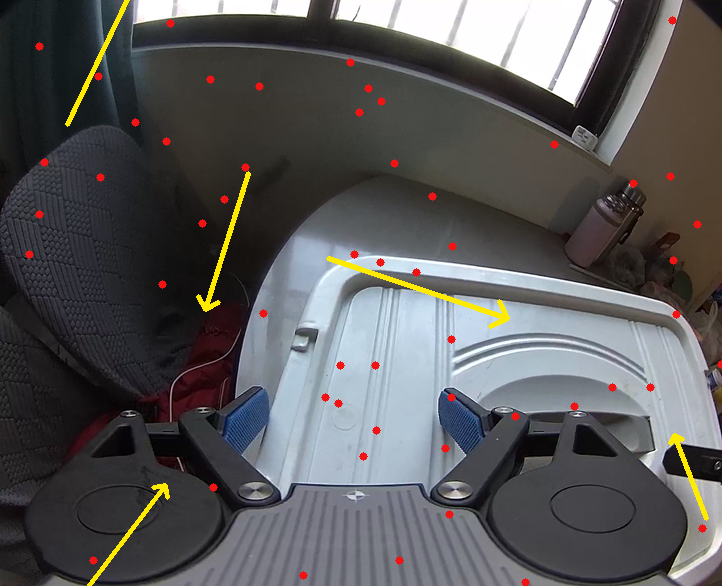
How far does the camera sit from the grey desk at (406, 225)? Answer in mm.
613 mm.
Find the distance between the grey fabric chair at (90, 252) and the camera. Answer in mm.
438 mm.
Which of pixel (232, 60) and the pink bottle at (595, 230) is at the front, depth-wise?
Pixel (232, 60).
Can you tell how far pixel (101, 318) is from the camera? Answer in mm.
458 mm.
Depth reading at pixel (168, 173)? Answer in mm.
732 mm.
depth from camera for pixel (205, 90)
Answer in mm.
577 mm.
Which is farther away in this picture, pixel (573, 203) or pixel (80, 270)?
Pixel (573, 203).
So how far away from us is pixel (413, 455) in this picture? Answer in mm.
147 mm.
